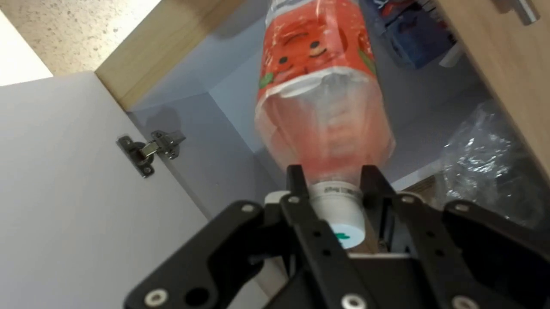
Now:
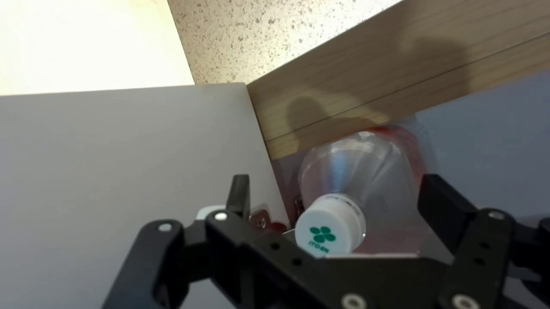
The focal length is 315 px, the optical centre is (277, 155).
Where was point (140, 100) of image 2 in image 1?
[29, 86]
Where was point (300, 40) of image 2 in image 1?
hidden
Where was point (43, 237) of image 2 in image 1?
out of view
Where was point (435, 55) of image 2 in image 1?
[176, 31]
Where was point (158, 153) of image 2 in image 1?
[49, 111]
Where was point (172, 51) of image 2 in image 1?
[41, 71]
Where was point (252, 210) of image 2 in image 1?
[118, 135]
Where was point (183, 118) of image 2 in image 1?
[58, 92]
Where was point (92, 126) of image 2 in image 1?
[7, 101]
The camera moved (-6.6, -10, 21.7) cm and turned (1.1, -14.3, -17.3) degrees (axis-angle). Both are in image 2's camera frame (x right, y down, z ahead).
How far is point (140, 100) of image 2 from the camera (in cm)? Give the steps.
Match in image 1: (29, 86)
Lens distortion: small
Corrected for the turn = (29, 86) rotated by (-1.1, 14.3, 17.3) degrees = (162, 51)
Parallax in y = 51 − 100 = -49 px
Pixels from centre = 51 − 155 = -104 px
Depth = (focal length × move down − pixels from centre × move ahead) / parallax = (315 × (-10) − (-104) × 21.7) / (-49) = (-3150 − (-2256.8)) / (-49) = -893.2 / (-49) = 18.2 cm
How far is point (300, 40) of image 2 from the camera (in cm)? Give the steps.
Match in image 1: hidden, so can't triangulate
Depth by eye ≈ 51.3 cm
